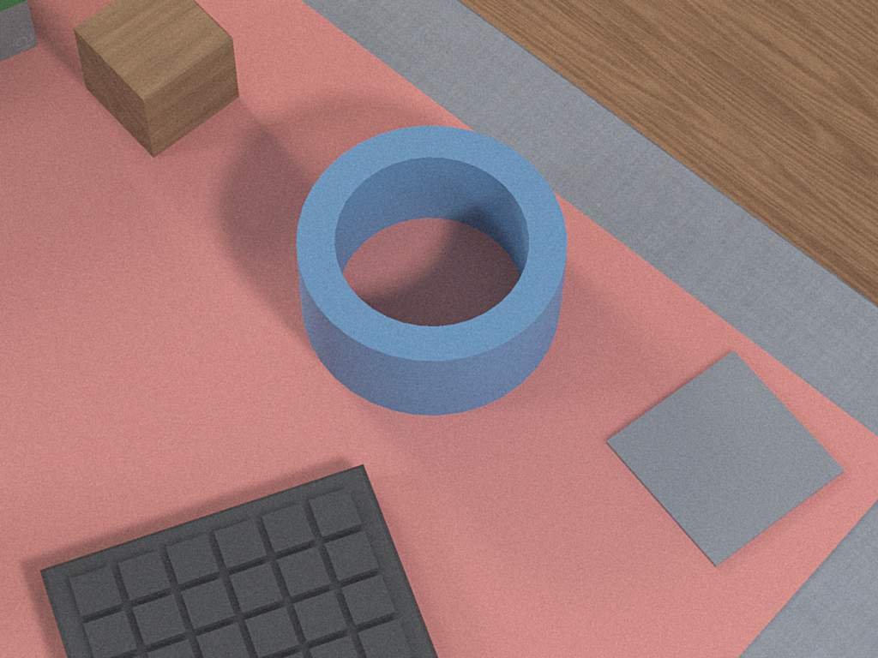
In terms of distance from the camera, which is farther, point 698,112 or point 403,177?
point 698,112

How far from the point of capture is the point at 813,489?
0.963 meters

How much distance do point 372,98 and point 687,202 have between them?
0.462ft

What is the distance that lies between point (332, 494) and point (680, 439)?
5.53 inches

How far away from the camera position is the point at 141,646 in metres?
0.918

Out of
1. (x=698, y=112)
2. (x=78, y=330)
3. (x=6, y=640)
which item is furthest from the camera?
(x=698, y=112)

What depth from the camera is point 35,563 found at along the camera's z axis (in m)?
0.948

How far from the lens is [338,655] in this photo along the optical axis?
91.4cm

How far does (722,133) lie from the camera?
2030 mm

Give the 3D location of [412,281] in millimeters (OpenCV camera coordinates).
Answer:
(-11, -19, 1007)

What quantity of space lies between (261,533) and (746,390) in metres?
0.203

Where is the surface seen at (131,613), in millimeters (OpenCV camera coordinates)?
(-115, 107, 924)

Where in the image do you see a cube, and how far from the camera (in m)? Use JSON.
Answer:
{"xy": [158, 67], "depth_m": 0.999}

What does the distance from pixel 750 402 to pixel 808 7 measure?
1.165 metres

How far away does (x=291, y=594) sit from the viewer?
925mm

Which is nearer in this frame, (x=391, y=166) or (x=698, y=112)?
(x=391, y=166)

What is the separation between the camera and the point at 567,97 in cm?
105.0

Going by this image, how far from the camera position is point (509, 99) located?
1049 mm
